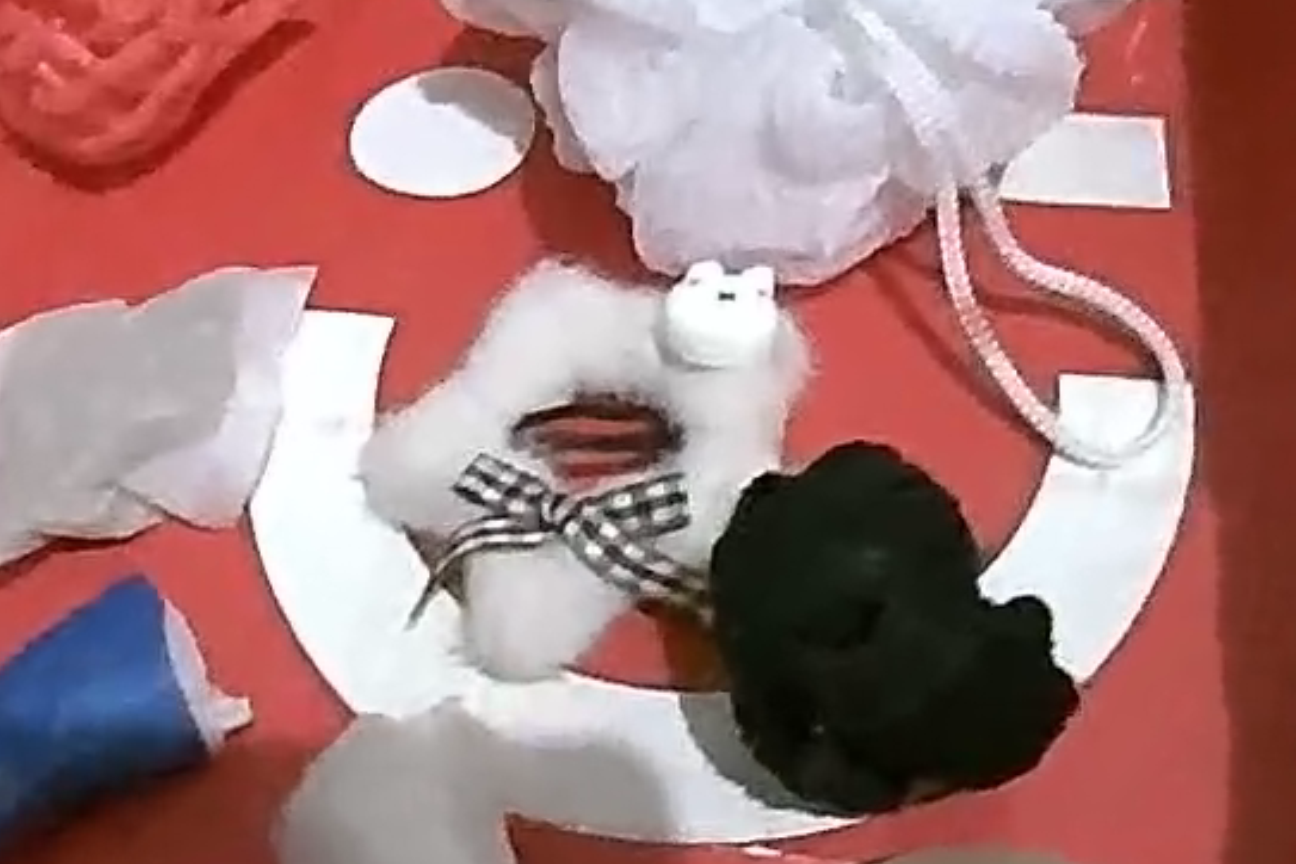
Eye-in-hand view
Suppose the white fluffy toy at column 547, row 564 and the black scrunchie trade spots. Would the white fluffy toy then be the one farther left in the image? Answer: No.
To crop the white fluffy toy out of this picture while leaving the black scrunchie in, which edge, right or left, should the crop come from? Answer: Left.
